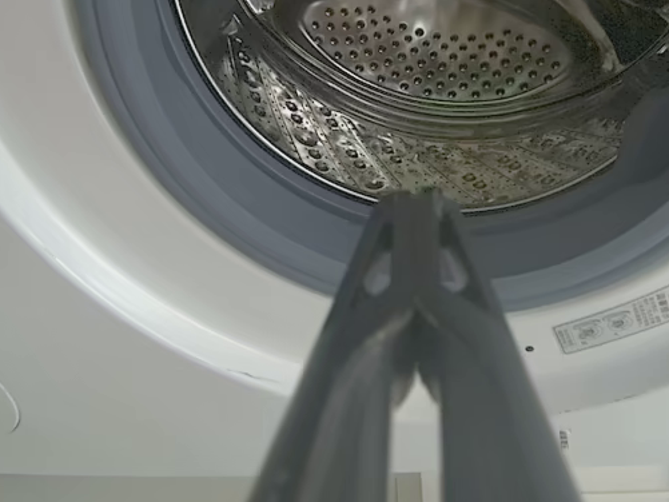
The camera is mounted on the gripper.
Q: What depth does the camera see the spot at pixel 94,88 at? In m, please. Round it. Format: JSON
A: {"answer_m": 0.35}
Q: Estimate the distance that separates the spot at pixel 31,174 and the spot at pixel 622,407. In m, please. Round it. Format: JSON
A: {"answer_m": 0.37}
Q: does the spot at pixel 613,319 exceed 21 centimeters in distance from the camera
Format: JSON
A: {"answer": true}
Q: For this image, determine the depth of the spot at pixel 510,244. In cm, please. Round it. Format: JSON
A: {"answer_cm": 39}
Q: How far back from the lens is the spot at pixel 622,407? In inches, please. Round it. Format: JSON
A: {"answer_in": 16}
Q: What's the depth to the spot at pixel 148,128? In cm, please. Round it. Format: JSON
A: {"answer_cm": 35}
